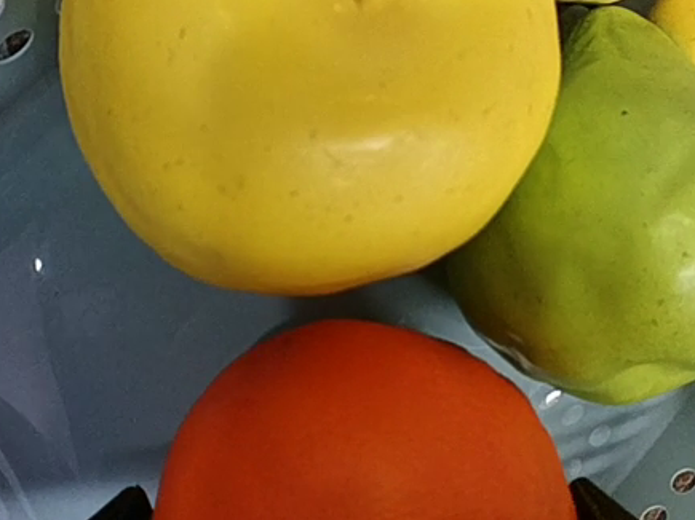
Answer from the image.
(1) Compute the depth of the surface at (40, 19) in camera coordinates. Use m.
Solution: Approximately 0.082 m.
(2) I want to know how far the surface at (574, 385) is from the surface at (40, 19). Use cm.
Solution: Somewhere around 11.8 cm.
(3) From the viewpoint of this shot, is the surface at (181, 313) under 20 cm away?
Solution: yes
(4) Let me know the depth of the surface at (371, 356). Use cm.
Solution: Around 8.0 cm.
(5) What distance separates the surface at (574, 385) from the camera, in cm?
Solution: Depth: 9.3 cm.
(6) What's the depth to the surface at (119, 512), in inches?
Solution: Roughly 3.2 in.
